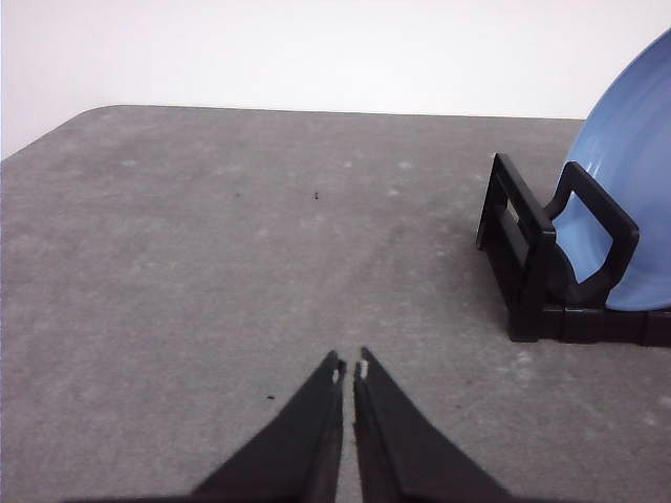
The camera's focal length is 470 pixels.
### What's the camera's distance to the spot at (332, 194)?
0.476 m

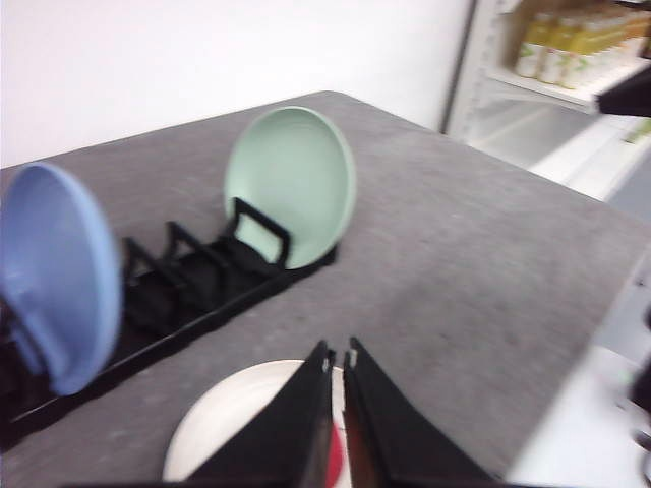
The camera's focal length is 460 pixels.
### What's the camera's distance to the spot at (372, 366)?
0.105 m

